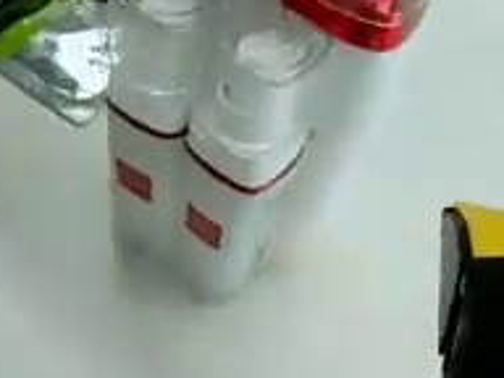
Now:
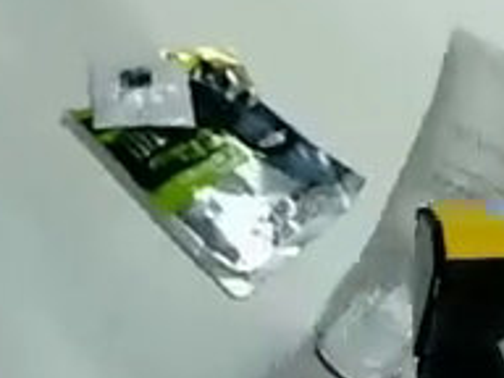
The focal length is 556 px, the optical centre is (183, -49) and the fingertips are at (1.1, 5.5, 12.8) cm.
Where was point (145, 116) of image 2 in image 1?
out of view
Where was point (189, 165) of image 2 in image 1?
[24, 16]
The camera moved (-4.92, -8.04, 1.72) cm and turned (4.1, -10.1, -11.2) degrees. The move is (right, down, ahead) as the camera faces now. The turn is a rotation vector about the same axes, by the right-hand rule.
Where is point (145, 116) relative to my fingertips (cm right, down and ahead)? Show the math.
In image 1: out of view, so can't triangulate
Depth by eye ≈ 34.4 cm
Right of the camera ≈ -2.4 cm
Down from the camera ≈ 10.6 cm
From the fingertips = (right, down, depth) - fingertips = (-2.4, 10.6, 34.4) - (1.1, 5.5, 12.8) = (-3.5, 5.1, 21.6) cm
Is that point where the fingertips would close? no
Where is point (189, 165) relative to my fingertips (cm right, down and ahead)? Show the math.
In image 1: (24, 16)
Lens distortion: too large to triangulate
Depth by eye ≈ 31.5 cm
Right of the camera ≈ 0.4 cm
Down from the camera ≈ 12.8 cm
From the fingertips = (right, down, depth) - fingertips = (0.4, 12.8, 31.5) - (1.1, 5.5, 12.8) = (-0.7, 7.3, 18.7) cm
Is that point where the fingertips would close? no
